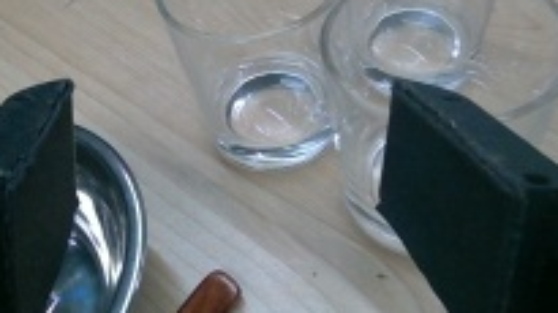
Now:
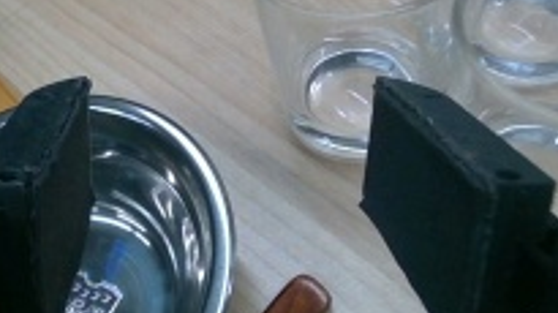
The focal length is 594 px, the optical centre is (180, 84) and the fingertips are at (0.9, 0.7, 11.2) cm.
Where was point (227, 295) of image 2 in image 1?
[134, 289]
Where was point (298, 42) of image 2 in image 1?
[216, 67]
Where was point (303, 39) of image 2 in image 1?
[223, 64]
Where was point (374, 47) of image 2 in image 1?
[286, 69]
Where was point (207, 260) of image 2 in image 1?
[122, 261]
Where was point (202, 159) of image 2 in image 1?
[123, 169]
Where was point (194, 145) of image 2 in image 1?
[120, 161]
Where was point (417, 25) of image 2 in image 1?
[318, 48]
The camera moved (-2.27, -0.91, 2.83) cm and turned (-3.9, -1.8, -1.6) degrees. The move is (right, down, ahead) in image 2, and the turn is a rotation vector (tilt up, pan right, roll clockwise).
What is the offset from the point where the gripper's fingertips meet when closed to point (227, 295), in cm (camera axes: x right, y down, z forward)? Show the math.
In image 1: (134, 289)
Lens distortion: small
Corrected for the turn = (134, 289) rotated by (3.9, 1.8, 1.6) degrees = (148, 243)
Parallax in x = 148 − 227 = -79 px
Pixels from centre = 148 − 180 = -32 px
Depth = (focal length × move right − pixels from centre × move ahead) ÷ parallax = (594 × (-2.27) − (-32) × 2.83) ÷ (-79) = (-1348.38 − (-90.56)) ÷ (-79) = -1257.82 ÷ (-79) = 15.9 cm
Right of the camera = (x − centre x) × depth ÷ focal length = (227 − 180) × 15.9 ÷ 594 = 1.3 cm
Down from the camera = (y − centre y) × depth ÷ focal length = (295 − 84) × 15.9 ÷ 594 = 5.6 cm
From the fingertips = (right, down, depth) − fingertips = (1.3, 5.6, 15.9) − (0.9, 0.7, 11.2) = (0.4, 4.9, 4.7) cm
Would the fingertips close on that exact spot? no
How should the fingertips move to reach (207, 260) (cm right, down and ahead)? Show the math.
In image 1: (122, 261)
Lens distortion: small
Corrected for the turn = (122, 261) rotated by (3.9, 1.8, 1.6) degrees = (137, 216)
Parallax in x = 137 − 207 = -70 px
Pixels from centre = 137 − 180 = -43 px
Depth = (focal length × move right − pixels from centre × move ahead) ÷ parallax = (594 × (-2.27) − (-43) × 2.83) ÷ (-70) = (-1348.38 − (-121.69)) ÷ (-70) = -1226.69 ÷ (-70) = 17.5 cm
Right of the camera = (x − centre x) × depth ÷ focal length = (207 − 180) × 17.5 ÷ 594 = 0.8 cm
Down from the camera = (y − centre y) × depth ÷ focal length = (260 − 84) × 17.5 ÷ 594 = 5.2 cm
From the fingertips = (right, down, depth) − fingertips = (0.8, 5.2, 17.5) − (0.9, 0.7, 11.2) = (-0.1, 4.5, 6.3) cm
Would the fingertips close on that exact spot? no
